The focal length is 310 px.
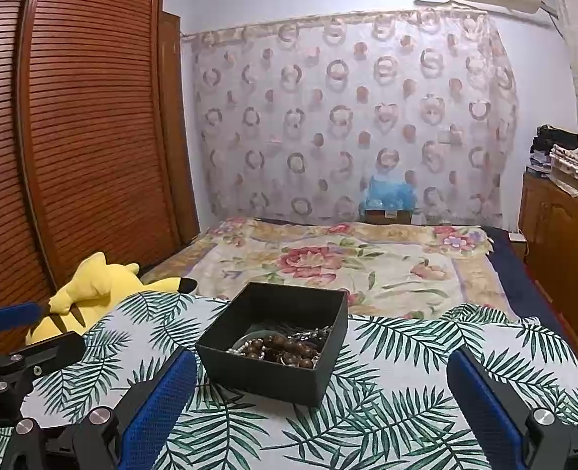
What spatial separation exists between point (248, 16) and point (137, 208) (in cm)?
169.0

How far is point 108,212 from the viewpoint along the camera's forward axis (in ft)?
3.49

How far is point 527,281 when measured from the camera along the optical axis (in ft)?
2.87

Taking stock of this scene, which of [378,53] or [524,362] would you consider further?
[378,53]

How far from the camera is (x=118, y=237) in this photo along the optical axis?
1.11 meters

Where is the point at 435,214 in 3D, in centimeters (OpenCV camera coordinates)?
(99.7, -16.0, 196.4)

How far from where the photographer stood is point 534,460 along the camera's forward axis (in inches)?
1.47

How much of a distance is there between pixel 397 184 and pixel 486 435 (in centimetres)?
208.4

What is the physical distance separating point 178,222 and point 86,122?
719 millimetres

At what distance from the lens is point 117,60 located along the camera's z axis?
985mm

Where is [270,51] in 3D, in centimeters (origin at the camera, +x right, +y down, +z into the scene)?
(-16.0, -131.3, 194.1)

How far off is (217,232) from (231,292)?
1.815 ft

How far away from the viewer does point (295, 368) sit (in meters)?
0.24

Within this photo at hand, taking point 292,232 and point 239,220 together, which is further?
point 239,220

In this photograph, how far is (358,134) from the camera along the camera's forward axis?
1.99 meters

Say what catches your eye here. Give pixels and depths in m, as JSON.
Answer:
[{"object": "box", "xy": [268, 379], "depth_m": 0.265}]

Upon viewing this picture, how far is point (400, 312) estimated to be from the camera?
32.22 inches
